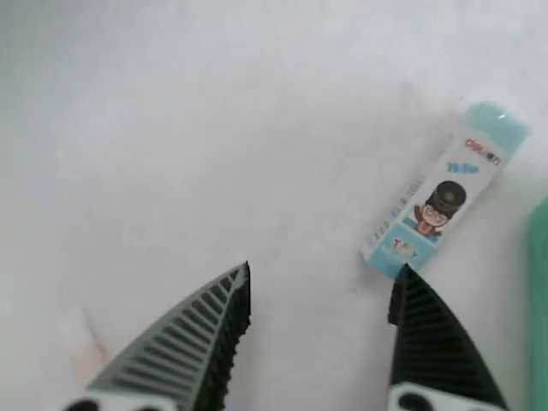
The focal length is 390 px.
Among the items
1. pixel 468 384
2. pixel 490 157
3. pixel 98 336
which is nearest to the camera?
pixel 468 384

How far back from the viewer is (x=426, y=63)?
0.148m

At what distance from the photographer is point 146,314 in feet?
0.578

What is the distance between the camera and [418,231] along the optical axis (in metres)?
0.138

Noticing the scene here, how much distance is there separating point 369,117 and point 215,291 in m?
0.090

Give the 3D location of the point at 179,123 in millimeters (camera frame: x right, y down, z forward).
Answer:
(-42, -36, 168)

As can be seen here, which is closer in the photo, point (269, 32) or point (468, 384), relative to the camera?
point (468, 384)

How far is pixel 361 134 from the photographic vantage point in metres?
0.154

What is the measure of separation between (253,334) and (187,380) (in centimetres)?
8.3

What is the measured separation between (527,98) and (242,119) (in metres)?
0.107

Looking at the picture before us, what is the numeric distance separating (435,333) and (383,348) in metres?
0.045

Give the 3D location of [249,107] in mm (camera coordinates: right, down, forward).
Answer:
(-11, -41, 162)

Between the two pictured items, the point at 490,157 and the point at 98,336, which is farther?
the point at 98,336

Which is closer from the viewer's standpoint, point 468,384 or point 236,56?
point 468,384

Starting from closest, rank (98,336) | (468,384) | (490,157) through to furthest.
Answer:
(468,384) < (490,157) < (98,336)

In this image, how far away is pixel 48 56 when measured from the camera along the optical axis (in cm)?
18.2

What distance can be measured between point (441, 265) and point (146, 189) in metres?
0.127

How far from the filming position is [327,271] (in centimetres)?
15.7

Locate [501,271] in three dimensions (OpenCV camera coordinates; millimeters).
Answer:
(82, 24, 141)

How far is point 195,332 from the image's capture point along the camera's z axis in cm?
9.6

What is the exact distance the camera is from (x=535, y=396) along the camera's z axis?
0.136 meters

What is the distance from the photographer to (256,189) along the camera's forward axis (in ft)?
0.536

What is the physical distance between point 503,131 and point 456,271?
0.172 feet
